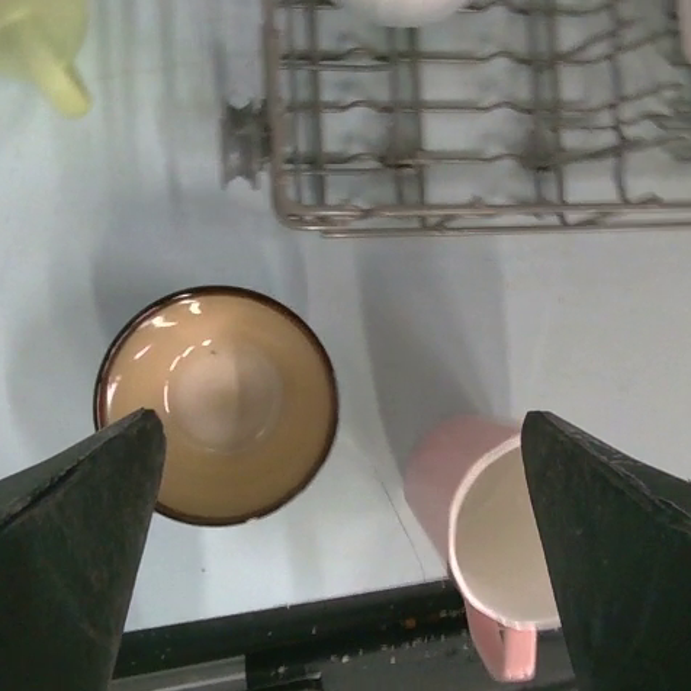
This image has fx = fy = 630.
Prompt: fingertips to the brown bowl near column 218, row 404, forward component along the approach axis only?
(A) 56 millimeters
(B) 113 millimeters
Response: (B)

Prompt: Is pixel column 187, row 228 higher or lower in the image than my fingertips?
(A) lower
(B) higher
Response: (B)

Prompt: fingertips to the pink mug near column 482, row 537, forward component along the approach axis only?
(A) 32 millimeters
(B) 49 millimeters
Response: (B)

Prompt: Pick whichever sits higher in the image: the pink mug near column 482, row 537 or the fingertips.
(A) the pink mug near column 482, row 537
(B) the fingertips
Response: (B)

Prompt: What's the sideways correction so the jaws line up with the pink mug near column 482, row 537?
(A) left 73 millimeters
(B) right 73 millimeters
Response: (B)

